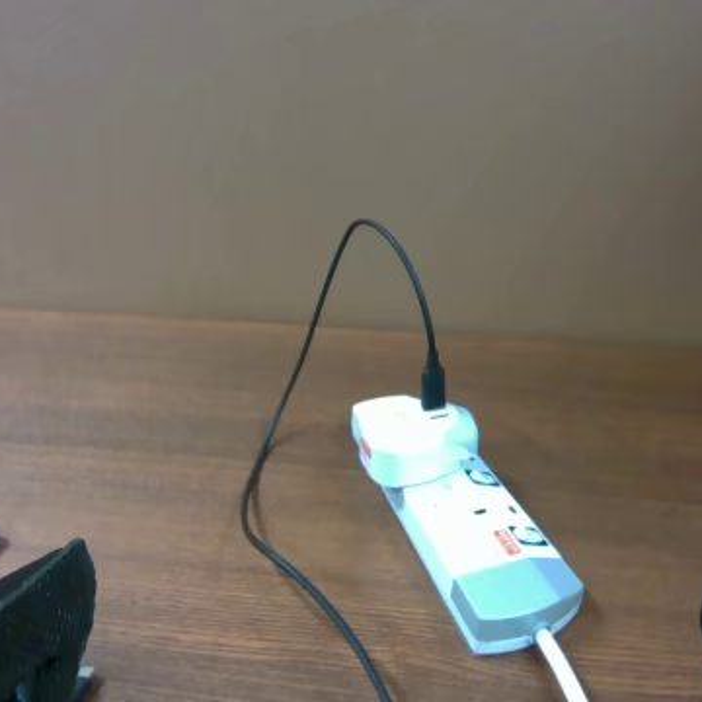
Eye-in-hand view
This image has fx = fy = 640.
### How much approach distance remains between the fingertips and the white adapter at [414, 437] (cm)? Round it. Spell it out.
Twenty-four centimetres.

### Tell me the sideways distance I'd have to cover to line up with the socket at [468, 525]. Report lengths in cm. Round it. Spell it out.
Four centimetres to the right.

